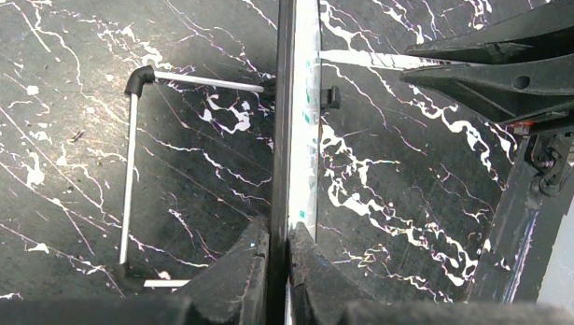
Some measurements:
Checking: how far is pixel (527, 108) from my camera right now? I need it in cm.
Around 25.5 centimetres.
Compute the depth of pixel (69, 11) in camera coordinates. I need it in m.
About 0.275 metres from the camera.
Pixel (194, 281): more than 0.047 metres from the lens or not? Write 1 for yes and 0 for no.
1
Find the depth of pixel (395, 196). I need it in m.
0.400 metres, roughly.
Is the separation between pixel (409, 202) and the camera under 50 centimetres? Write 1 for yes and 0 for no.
1
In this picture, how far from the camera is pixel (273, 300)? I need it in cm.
Depth: 11.7 centimetres.
